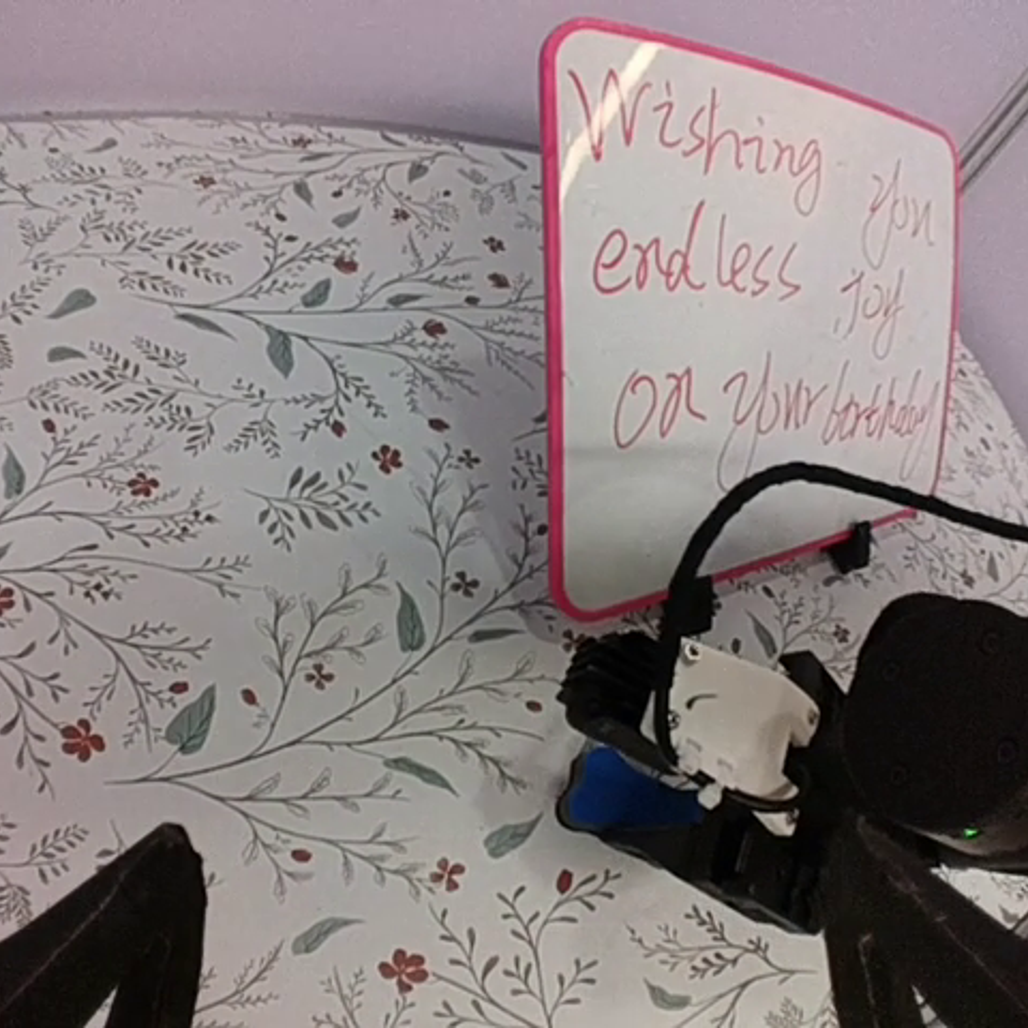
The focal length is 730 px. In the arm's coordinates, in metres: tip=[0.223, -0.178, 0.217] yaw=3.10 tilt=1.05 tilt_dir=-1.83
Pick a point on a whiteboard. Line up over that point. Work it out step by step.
Whiteboard: at (754, 219)
Spot straight below the gripper: (325, 893)
Error right in the image ≈ 0.148 m
Error up in the image ≈ 0.293 m
Image right, in the arm's axes = (cos(yaw), sin(yaw)) = (cos(3.10), sin(3.10)) = (-0.999, 0.042)
Image up, in the arm's axes = (-sin(yaw), cos(yaw)) = (-0.042, -0.999)
Move = error right × image right + error up × image up = 0.148 × (-0.999, 0.042) + 0.293 × (-0.042, -0.999) = (-0.160, -0.286) m
New position = tip + move = (0.223, -0.178) + (-0.160, -0.286) = (0.063, -0.464) m
Length of the move = √((-0.160)² + (-0.286)²) = 0.328 m
Lined up before the move (within 0.02 m)? 0.328 ≥ 0.02, so no
